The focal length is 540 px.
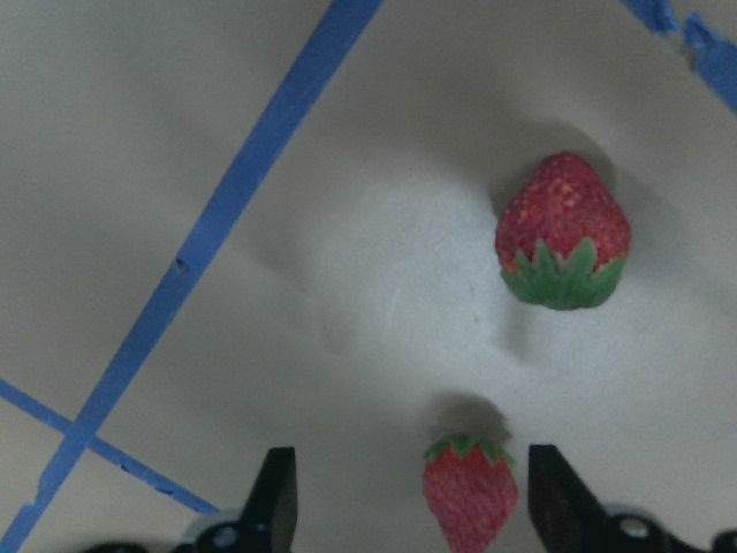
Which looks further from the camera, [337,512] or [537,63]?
[337,512]

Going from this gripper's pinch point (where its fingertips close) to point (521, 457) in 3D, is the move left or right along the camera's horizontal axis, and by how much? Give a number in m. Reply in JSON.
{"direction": "right", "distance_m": 0.042}

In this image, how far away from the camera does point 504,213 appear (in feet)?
0.446

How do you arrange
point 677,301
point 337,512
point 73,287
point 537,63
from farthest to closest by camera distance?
1. point 337,512
2. point 73,287
3. point 677,301
4. point 537,63

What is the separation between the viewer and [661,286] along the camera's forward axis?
154 mm

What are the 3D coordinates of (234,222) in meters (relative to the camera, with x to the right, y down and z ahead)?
(-0.041, -0.017, 0.162)

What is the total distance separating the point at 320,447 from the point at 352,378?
0.120 feet

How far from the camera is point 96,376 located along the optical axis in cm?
20.0

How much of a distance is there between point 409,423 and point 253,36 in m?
0.133

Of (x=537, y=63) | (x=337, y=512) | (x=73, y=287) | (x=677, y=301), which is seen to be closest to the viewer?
(x=537, y=63)

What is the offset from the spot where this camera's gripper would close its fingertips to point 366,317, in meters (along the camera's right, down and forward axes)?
(-0.013, -0.045, 0.012)

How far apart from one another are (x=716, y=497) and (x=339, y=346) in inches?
5.70

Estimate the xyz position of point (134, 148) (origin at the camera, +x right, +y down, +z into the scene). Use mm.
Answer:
(-68, -38, 155)

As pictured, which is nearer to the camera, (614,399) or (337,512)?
(614,399)

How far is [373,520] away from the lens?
21.7cm

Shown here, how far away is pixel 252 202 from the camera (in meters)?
0.158

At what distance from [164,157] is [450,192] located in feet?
0.273

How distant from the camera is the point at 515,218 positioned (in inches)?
5.15

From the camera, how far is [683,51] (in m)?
0.126

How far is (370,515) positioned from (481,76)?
17.1 centimetres

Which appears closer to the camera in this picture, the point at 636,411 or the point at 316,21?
the point at 316,21

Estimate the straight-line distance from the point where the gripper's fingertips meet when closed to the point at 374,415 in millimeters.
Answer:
34

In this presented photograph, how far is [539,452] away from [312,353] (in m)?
0.078

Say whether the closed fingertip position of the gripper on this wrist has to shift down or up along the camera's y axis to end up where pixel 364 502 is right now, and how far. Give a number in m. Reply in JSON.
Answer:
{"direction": "down", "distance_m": 0.032}

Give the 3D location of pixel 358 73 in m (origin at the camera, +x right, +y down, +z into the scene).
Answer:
(-0.003, -0.053, 0.138)

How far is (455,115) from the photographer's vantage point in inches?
5.49

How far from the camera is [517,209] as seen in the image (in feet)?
0.432
